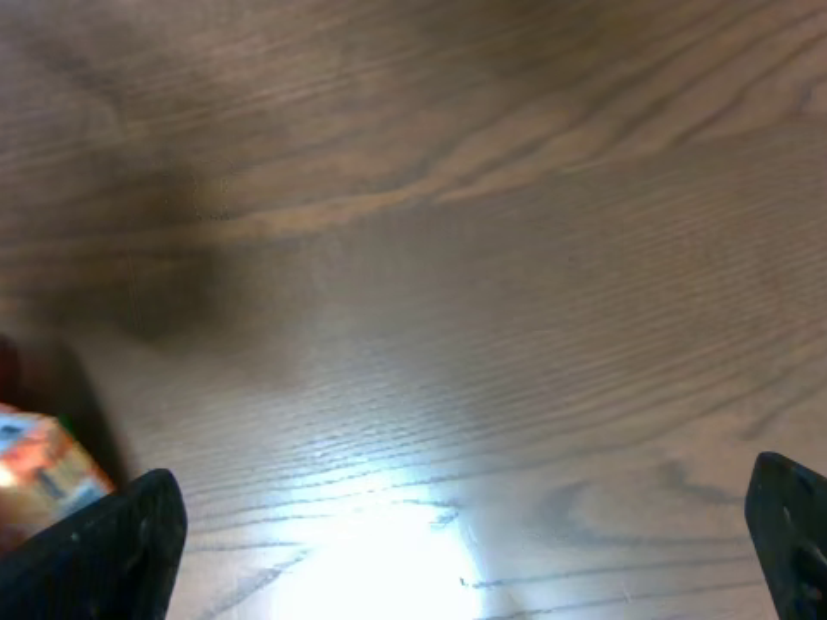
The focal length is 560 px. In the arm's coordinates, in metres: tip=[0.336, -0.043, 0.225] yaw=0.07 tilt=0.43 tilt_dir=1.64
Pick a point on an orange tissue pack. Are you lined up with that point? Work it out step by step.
Orange tissue pack: pixel (12, 472)
Going straight down, the gripper lands at: (455, 369)
Gap right in the image ≈ -0.153 m
Gap up in the image ≈ -0.022 m
Image right, in the arm's axes = (cos(yaw), sin(yaw)) = (cos(0.07), sin(0.07)) = (0.998, 0.070)
Image up, in the arm's axes = (-sin(yaw), cos(yaw)) = (-0.070, 0.998)
Move = gap right * image right + gap up * image up = -0.153 * (0.998, 0.070) + (-0.022) * (-0.070, 0.998) = (-0.151, -0.033) m
New position = tip + move = (0.336, -0.043) + (-0.151, -0.033) = (0.185, -0.076) m
Distance to move = sqrt((-0.151)^2 + (-0.033)^2) = 0.155 m
Lined up (within 0.02 m)? 0.155 >= 0.02, so no
